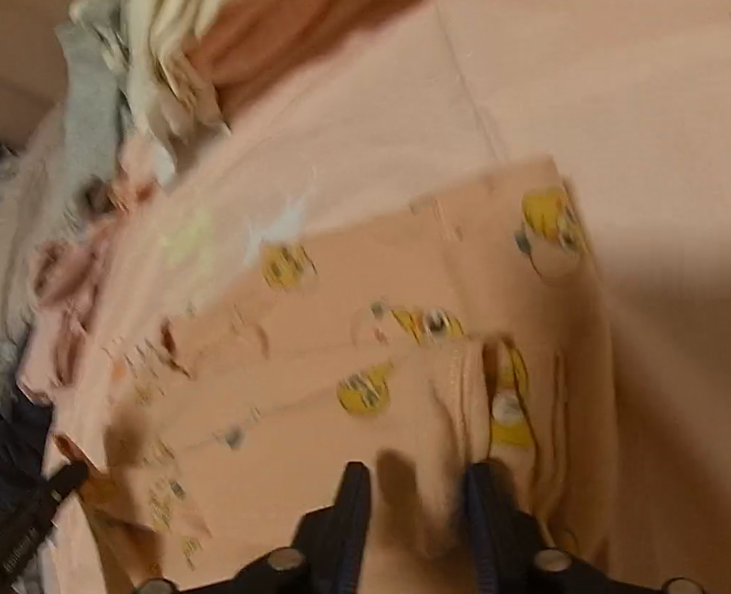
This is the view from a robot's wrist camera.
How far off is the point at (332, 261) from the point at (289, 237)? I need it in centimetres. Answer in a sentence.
The point at (289, 237) and the point at (332, 261) sit about 4.2 cm from each other.
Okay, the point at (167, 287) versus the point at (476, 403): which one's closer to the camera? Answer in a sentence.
When the point at (167, 287) and the point at (476, 403) are compared by distance to the camera, the closer is the point at (476, 403).
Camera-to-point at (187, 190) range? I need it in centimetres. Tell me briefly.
The depth of the point at (187, 190) is 31.5 cm.
